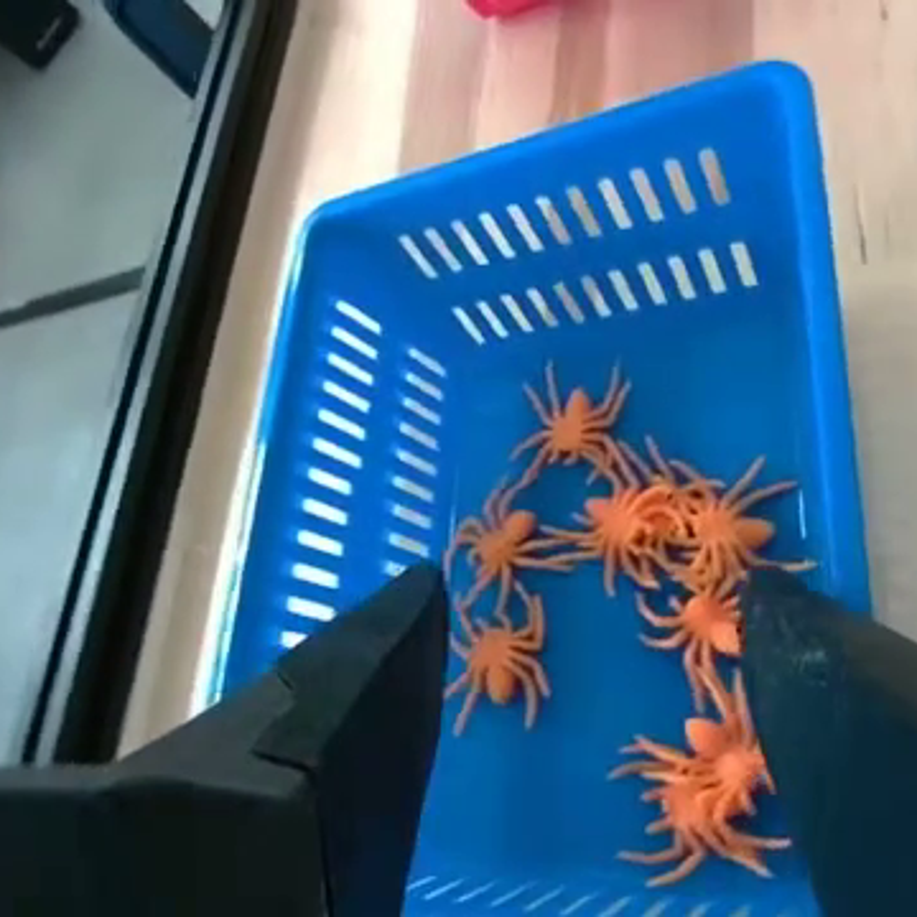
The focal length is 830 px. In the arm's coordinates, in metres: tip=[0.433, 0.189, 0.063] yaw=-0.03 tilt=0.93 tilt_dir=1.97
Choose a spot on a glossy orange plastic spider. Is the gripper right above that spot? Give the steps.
Glossy orange plastic spider: at (706, 620)
Spot straight below the gripper: (744, 696)
Gap right in the image: about -0.004 m
Gap up in the image: about 0.015 m
Image right, in the arm's axes = (cos(yaw), sin(yaw)) = (cos(-0.03), sin(-0.03)) = (1.000, -0.030)
Image up, in the arm's axes = (-sin(yaw), cos(yaw)) = (0.030, 1.000)
Move = gap right * image right + gap up * image up = -0.004 * (1.000, -0.030) + 0.015 * (0.030, 1.000) = (-0.004, 0.015) m
Target = tip + move = (0.433, 0.189) + (-0.004, 0.015) = (0.429, 0.204) m
Distance to move = sqrt((-0.004)^2 + 0.015^2) = 0.016 m
Lined up (within 0.02 m)? 0.016 < 0.02, so yes
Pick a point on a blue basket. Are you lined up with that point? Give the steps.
Blue basket: at (569, 253)
Spot straight below the gripper: (744, 696)
Gap right in the image: about -0.019 m
Gap up in the image: about 0.093 m
Image right, in the arm's axes = (cos(yaw), sin(yaw)) = (cos(-0.03), sin(-0.03)) = (1.000, -0.030)
Image up, in the arm's axes = (-sin(yaw), cos(yaw)) = (0.030, 1.000)
Move = gap right * image right + gap up * image up = -0.019 * (1.000, -0.030) + 0.093 * (0.030, 1.000) = (-0.016, 0.094) m
Target = tip + move = (0.433, 0.189) + (-0.016, 0.094) = (0.417, 0.283) m
Distance to move = sqrt((-0.016)^2 + 0.094^2) = 0.095 m
Lined up (within 0.02 m)? 0.095 >= 0.02, so no
